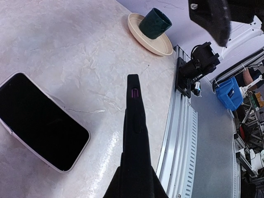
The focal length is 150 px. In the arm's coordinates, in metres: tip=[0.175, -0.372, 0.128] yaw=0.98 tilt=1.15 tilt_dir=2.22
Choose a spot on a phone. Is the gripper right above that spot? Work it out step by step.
Phone: pixel (37, 119)
Going straight down, the gripper lands at: (83, 175)
Error right in the picture ~ -0.077 m
Error up in the picture ~ 0.059 m
Picture right, in the arm's axes = (cos(yaw), sin(yaw)) = (cos(0.98), sin(0.98)) = (0.557, 0.830)
Picture up, in the arm's axes = (-sin(yaw), cos(yaw)) = (-0.830, 0.557)
Move = error right * picture right + error up * picture up = -0.077 * (0.557, 0.830) + 0.059 * (-0.830, 0.557) = (-0.092, -0.031) m
Goal = tip + move = (0.175, -0.372) + (-0.092, -0.031) = (0.083, -0.403) m
Length of the move = sqrt((-0.092)**2 + (-0.031)**2) = 0.097 m
Lined up (within 0.02 m)? 0.097 >= 0.02, so no
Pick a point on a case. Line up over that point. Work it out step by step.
Case: pixel (45, 124)
Going straight down, the gripper lands at: (83, 175)
Error right in the picture ~ -0.065 m
Error up in the picture ~ 0.058 m
Picture right, in the arm's axes = (cos(yaw), sin(yaw)) = (cos(0.98), sin(0.98)) = (0.557, 0.830)
Picture up, in the arm's axes = (-sin(yaw), cos(yaw)) = (-0.830, 0.557)
Move = error right * picture right + error up * picture up = -0.065 * (0.557, 0.830) + 0.058 * (-0.830, 0.557) = (-0.084, -0.022) m
Goal = tip + move = (0.175, -0.372) + (-0.084, -0.022) = (0.091, -0.394) m
Length of the move = sqrt((-0.084)**2 + (-0.022)**2) = 0.087 m
Already lined up (within 0.02 m)? 0.087 >= 0.02, so no
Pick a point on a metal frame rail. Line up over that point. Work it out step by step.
Metal frame rail: pixel (181, 136)
Going straight down, the gripper lands at: (83, 175)
Error right in the picture ~ 0.236 m
Error up in the picture ~ 0.101 m
Picture right, in the arm's axes = (cos(yaw), sin(yaw)) = (cos(0.98), sin(0.98)) = (0.557, 0.830)
Picture up, in the arm's axes = (-sin(yaw), cos(yaw)) = (-0.830, 0.557)
Move = error right * picture right + error up * picture up = 0.236 * (0.557, 0.830) + 0.101 * (-0.830, 0.557) = (0.048, 0.252) m
Goal = tip + move = (0.175, -0.372) + (0.048, 0.252) = (0.223, -0.120) m
Length of the move = sqrt(0.048**2 + 0.252**2) = 0.257 m
Already lined up (within 0.02 m)? 0.257 >= 0.02, so no
